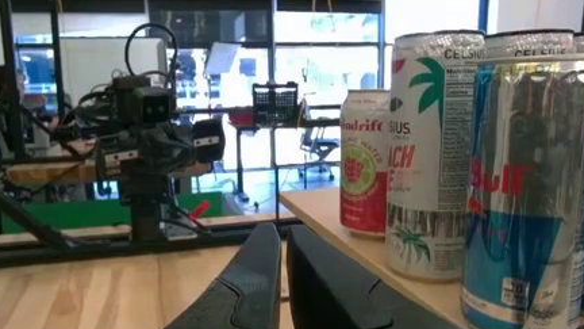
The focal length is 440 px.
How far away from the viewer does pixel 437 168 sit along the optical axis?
0.273 metres

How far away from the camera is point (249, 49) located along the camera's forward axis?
419.8 centimetres

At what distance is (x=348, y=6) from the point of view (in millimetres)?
4501

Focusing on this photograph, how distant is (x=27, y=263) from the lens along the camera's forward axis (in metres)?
0.672

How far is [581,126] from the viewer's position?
19.8 cm

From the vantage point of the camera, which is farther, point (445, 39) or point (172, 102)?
point (172, 102)

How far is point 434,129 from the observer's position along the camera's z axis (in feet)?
0.887

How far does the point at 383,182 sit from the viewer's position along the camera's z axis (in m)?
0.345

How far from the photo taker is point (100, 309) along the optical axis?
0.532 m

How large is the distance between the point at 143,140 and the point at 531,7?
4.798 m

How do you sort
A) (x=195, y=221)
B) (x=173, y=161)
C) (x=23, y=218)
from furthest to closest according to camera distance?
1. (x=195, y=221)
2. (x=23, y=218)
3. (x=173, y=161)

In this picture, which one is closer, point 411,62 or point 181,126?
point 411,62

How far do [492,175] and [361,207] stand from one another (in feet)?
0.518

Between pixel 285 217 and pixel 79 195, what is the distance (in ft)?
3.787

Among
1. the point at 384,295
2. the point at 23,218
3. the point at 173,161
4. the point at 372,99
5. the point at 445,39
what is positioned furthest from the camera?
the point at 23,218

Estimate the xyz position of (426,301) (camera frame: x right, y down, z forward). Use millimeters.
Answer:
(78, 80, 265)

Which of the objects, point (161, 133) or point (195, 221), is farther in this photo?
point (195, 221)

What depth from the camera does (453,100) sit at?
0.266 metres

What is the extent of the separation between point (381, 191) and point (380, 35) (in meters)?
4.559

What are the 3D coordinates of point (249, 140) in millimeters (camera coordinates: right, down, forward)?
(-427, -238, 4312)

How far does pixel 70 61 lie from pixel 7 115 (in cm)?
134.5

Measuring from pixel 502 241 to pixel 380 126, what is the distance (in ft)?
0.488

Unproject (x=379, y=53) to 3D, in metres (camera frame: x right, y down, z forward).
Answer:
(0.882, -1.140, 4.661)
